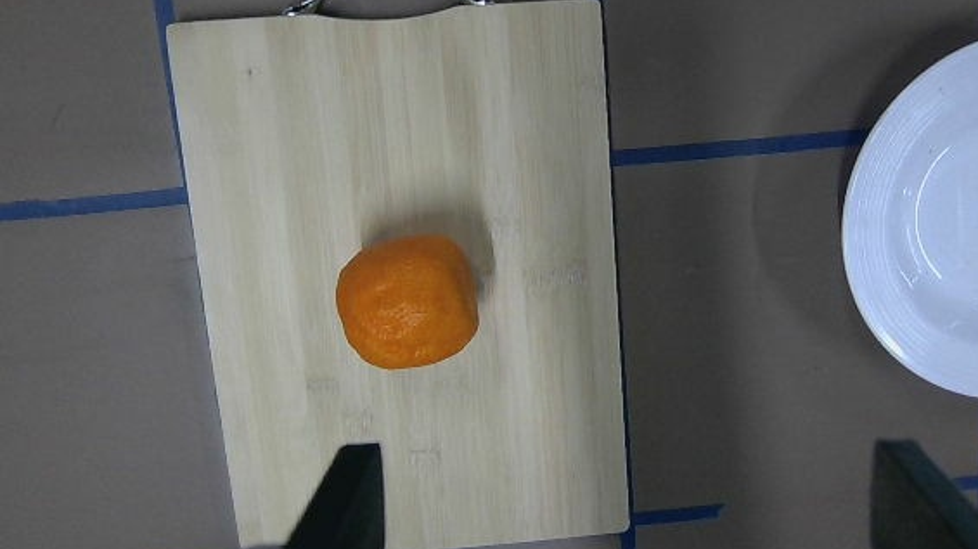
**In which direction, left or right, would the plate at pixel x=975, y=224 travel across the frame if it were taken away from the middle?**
right

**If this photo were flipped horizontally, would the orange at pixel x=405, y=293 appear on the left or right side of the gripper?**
right

